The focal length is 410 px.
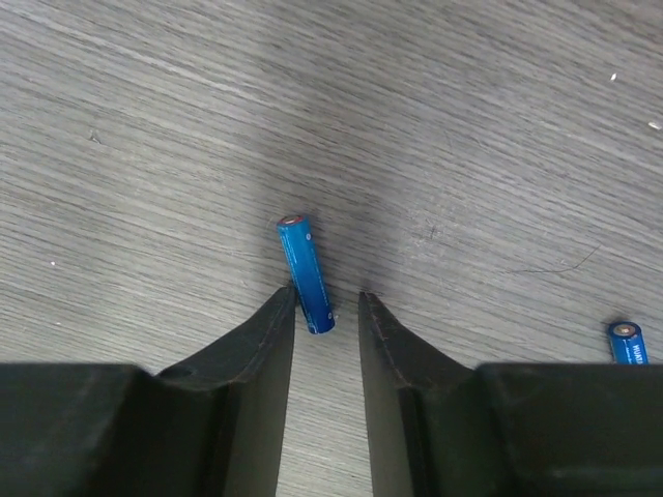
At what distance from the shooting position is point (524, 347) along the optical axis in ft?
0.515

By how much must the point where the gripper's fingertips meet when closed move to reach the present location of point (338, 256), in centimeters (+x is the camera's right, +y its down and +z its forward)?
(0.5, -1.5, -0.5)

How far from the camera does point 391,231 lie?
141mm

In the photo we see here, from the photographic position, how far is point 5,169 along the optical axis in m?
0.135

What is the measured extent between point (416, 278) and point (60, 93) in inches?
5.19

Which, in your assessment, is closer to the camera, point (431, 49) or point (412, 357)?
point (412, 357)

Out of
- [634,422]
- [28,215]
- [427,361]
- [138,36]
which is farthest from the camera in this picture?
[28,215]

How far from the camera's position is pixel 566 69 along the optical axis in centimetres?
12.1

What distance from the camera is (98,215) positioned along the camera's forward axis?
140 millimetres

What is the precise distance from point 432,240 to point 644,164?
72 millimetres

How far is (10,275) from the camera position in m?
0.149

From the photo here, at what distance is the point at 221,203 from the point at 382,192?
0.055m

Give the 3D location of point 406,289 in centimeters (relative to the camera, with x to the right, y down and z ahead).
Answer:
(2.7, 1.5, 14.9)

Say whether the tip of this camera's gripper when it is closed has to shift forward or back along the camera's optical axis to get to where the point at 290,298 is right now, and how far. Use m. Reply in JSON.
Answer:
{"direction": "back", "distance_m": 0.018}

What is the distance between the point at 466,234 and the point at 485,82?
4.9 cm

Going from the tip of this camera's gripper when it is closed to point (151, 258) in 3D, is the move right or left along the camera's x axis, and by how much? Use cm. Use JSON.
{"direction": "left", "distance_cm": 6.3}

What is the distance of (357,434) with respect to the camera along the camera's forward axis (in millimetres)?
174

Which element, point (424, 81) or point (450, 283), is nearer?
point (424, 81)

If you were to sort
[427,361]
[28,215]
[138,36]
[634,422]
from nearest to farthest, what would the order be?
1. [634,422]
2. [427,361]
3. [138,36]
4. [28,215]

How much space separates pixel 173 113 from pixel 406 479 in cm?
11.9

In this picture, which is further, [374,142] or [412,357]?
[374,142]

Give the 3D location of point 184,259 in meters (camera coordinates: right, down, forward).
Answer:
(-0.053, 0.004, 0.146)

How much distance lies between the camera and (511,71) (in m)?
0.122

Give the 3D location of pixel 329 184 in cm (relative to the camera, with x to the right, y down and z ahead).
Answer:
(-0.1, -2.1, 13.5)

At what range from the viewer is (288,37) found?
119mm

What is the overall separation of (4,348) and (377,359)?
161 mm

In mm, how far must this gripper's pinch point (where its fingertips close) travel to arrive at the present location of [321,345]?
22
